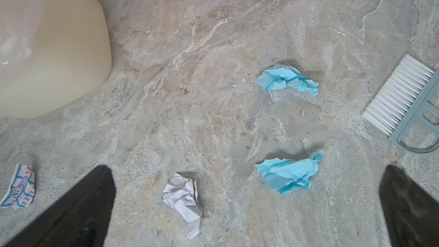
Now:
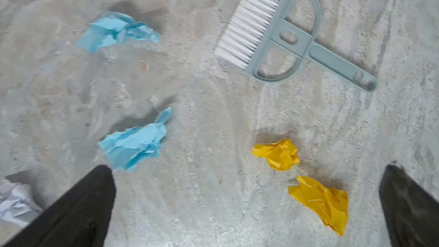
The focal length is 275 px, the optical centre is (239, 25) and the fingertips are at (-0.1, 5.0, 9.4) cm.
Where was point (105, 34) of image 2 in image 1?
[274, 80]
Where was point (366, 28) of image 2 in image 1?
out of view
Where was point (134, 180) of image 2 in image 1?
[280, 207]
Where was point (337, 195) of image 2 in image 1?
out of view
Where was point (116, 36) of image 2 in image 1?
[287, 83]
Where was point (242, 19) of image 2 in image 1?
[389, 93]
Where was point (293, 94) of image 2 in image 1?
[434, 170]
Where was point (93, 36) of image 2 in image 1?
[267, 79]
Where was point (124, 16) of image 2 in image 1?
[294, 70]
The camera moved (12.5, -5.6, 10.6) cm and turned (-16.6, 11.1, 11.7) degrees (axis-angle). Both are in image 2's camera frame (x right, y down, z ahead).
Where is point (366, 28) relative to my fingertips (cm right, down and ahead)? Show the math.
Match in image 1: out of view, so can't triangulate
Depth by eye ~ 29.3 cm
Right of the camera = (x - centre x) * depth / focal length = (366 - 239) * 29.3 / 275 = 13.5 cm
Down from the camera = (y - centre y) * depth / focal length = (28 - 25) * 29.3 / 275 = 0.3 cm
From the fingertips = (right, down, depth) - fingertips = (13.5, 0.3, 29.3) - (-0.1, 5.0, 9.4) = (13.6, -4.7, 19.9) cm
Is that point where the fingertips would close? no
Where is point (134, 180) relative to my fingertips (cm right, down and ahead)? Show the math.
Match in image 1: (280, 207)
Lens distortion: small
With the camera's turn undone = (280, 207) rotated by (16.6, -11.1, -11.7) degrees = (248, 102)
Parallax in x = 248 - 134 = 114 px
Pixels from centre = 248 - 239 = 9 px
Depth = (focal length * move right - pixels from centre * move ahead) / parallax = (275 * 12.5 - 9 * 10.6) / 114 = (3437.5 - 95.4) / 114 = 3342.1 / 114 = 29.3 cm
Right of the camera ~ -11.1 cm
Down from the camera ~ 15.4 cm
From the fingertips = (right, down, depth) - fingertips = (-11.1, 15.4, 29.3) - (-0.1, 5.0, 9.4) = (-11.0, 10.4, 19.9) cm
Is that point where the fingertips would close? no
